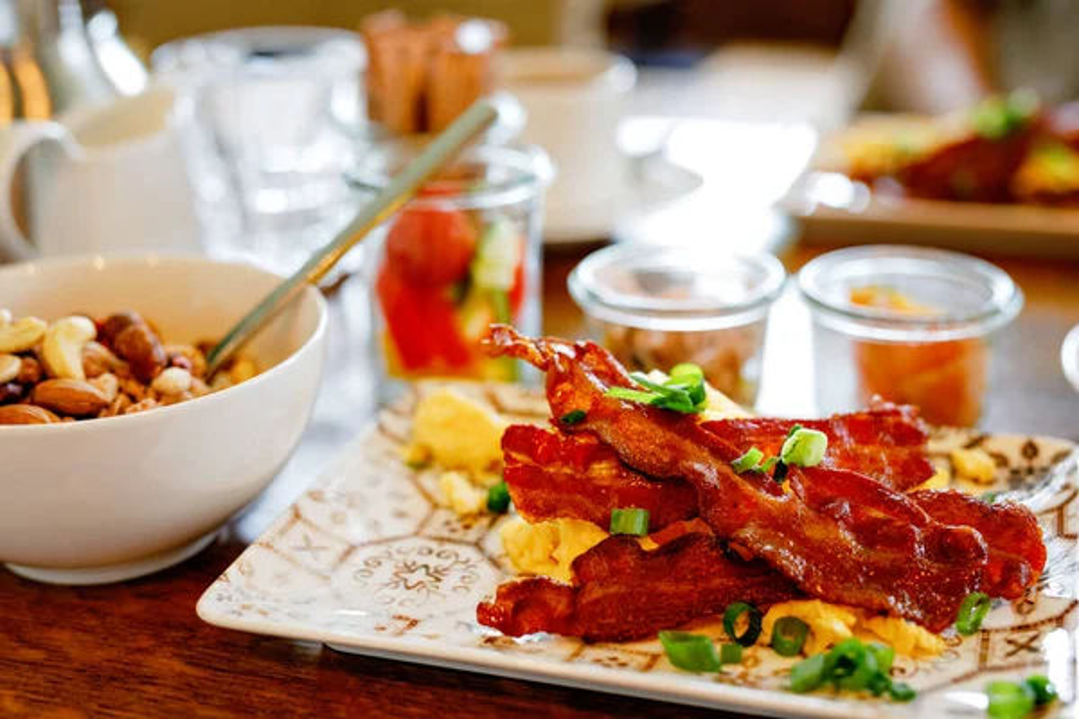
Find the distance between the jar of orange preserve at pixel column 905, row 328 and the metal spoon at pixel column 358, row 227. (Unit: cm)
That's roughly 19.8 centimeters.

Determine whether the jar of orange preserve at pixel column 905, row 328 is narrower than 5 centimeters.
No

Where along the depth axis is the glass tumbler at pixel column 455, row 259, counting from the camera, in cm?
Looks like 65.3 centimeters.

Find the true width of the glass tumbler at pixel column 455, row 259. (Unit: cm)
9.0 centimeters

